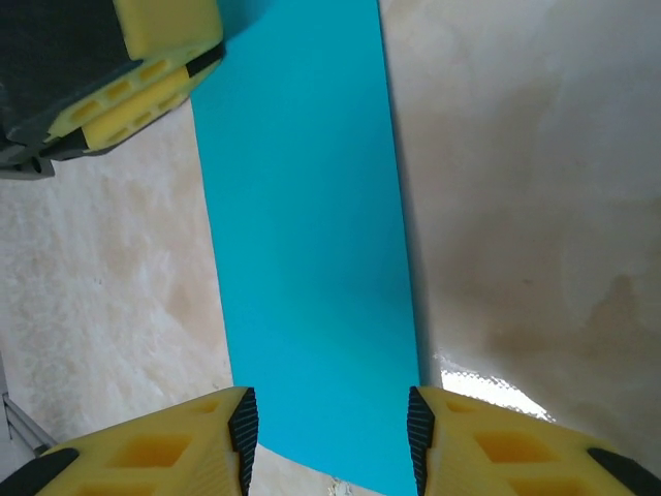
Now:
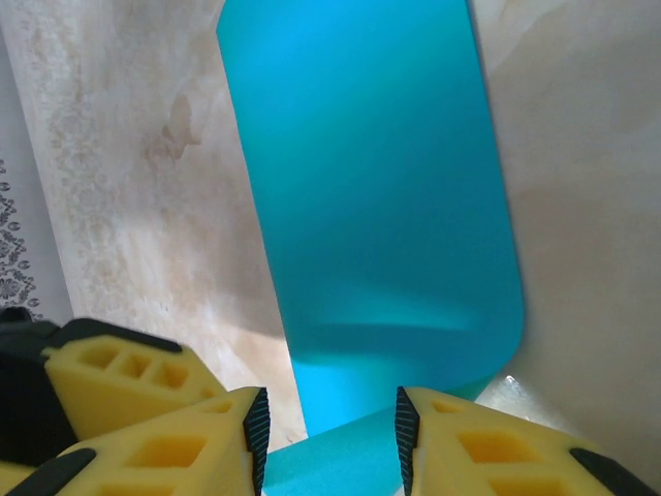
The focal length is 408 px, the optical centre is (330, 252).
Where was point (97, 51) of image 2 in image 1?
hidden
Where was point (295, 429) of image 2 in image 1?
[222, 373]
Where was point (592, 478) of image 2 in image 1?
on the gripper
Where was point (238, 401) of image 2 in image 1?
on the gripper
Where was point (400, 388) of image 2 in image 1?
on the gripper
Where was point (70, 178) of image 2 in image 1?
hidden
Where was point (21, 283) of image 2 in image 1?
out of view
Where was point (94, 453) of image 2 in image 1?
on the gripper
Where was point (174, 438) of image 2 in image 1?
on the gripper
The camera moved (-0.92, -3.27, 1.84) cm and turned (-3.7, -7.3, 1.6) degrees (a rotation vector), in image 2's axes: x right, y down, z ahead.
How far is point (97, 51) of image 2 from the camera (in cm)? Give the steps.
In image 1: hidden, so can't triangulate
Depth ≈ 27.4 cm
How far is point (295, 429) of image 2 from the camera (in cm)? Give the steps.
In image 1: (222, 373)
Lens distortion: small
With the camera's turn undone = (222, 373) rotated by (3.7, 7.3, -1.6) degrees = (280, 344)
Shift in y = 344 - 429 = -85 px
Pixels from centre = 344 - 252 = 92 px
Depth = (focal length * move down - pixels from centre * move ahead) / shift = (408 * (-3.27) - 92 * 1.84) / (-85) = (-1334.16 - 169.28) / (-85) = -1503.44 / (-85) = 17.7 cm
